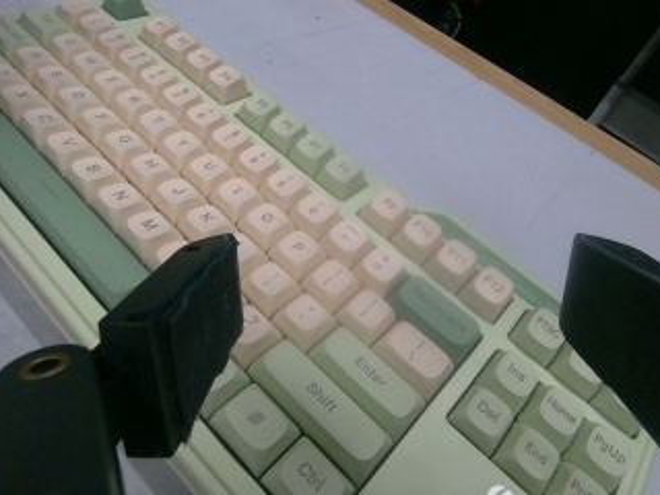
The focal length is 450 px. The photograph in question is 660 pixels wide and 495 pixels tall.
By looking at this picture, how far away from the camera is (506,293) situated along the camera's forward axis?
0.178 metres

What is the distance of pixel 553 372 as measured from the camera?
16.9 centimetres

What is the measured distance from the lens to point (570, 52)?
1443 millimetres

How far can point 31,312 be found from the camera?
0.175 m

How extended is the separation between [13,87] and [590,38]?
1645 mm

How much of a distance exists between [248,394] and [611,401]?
0.434 feet

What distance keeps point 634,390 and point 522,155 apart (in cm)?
28.7

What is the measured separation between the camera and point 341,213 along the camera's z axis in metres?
0.203

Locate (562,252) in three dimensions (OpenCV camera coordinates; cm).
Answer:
(14.3, 0.3, 26.5)

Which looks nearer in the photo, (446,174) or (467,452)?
(467,452)

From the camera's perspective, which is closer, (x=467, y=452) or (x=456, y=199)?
(x=467, y=452)

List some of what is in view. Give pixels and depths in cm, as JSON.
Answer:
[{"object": "keyboard", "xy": [137, 155], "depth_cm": 20.1}]

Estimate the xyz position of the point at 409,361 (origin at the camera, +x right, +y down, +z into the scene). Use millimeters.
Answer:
(28, 40, 157)

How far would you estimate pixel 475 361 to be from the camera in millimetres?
167

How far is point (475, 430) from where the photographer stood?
0.147m

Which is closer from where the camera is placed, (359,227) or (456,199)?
(359,227)

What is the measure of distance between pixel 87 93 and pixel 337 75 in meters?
0.185

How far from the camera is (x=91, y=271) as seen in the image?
16.0 centimetres
